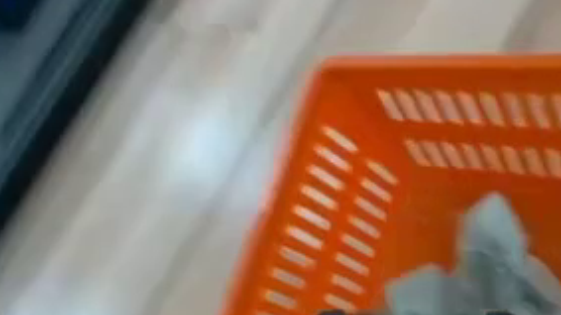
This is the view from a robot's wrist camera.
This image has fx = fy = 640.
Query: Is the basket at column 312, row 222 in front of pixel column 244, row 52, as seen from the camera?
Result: Yes.
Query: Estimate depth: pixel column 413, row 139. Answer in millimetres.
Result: I'd estimate 212 millimetres.
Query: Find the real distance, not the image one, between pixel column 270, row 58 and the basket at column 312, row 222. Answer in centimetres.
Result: Roughly 13.0 centimetres in a straight line.
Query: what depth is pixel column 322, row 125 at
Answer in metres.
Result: It's about 0.206 metres away.
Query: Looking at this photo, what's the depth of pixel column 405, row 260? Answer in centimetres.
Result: I'd estimate 21.8 centimetres.
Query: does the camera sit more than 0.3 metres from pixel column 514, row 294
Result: No.
